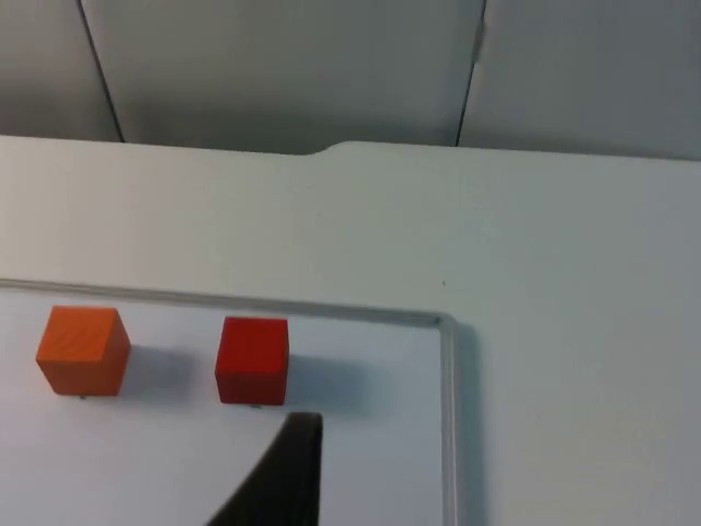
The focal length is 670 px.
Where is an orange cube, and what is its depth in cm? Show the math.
Pixel: (83, 349)
Edges: (39, 349), (128, 353)
Span in the image = sqrt((128 - 39)**2 + (353 - 349)**2) = 89 px
Physical span ~ 7.0 cm
Distance from the camera = focal length * physical span / span in the image = 670 * 7.0 / 89 = 52.7 cm
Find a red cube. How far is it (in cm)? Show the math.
Pixel: (254, 357)
Edges: (250, 403), (253, 316)
Span in the image = sqrt((253 - 250)**2 + (403 - 316)**2) = 87 px
Physical span ~ 6.9 cm
Distance from the camera = focal length * physical span / span in the image = 670 * 6.9 / 87 = 53.1 cm
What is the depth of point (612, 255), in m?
0.646
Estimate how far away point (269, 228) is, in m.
0.659
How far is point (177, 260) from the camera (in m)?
0.630
